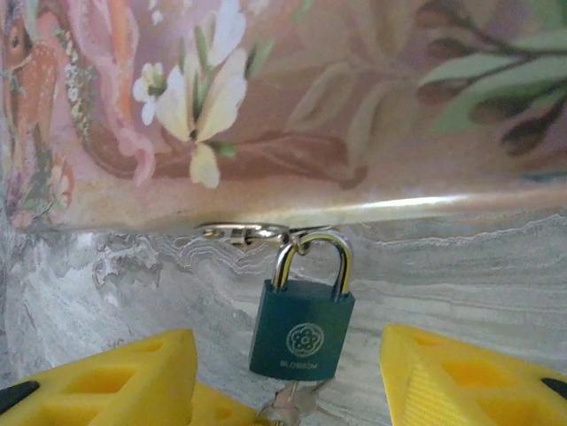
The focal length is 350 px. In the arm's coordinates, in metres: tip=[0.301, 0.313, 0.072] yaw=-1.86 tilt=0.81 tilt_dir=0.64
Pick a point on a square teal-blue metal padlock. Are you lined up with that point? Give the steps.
Square teal-blue metal padlock: pixel (304, 315)
Spot straight below the gripper: (288, 344)
Gap right in the picture: about 0.010 m
Gap up in the picture: about 0.011 m
Picture right, in the arm's axes = (cos(yaw), sin(yaw)) = (cos(-1.86), sin(-1.86)) = (-0.285, -0.958)
Picture up, in the arm's axes = (-sin(yaw), cos(yaw)) = (0.958, -0.285)
Move = gap right * picture right + gap up * picture up = 0.010 * (-0.285, -0.958) + 0.011 * (0.958, -0.285) = (0.008, -0.013) m
Goal = tip + move = (0.301, 0.313) + (0.008, -0.013) = (0.309, 0.300) m
Distance to move = sqrt(0.008^2 + (-0.013)^2) = 0.015 m
Lined up (within 0.02 m)? 0.015 < 0.02, so yes
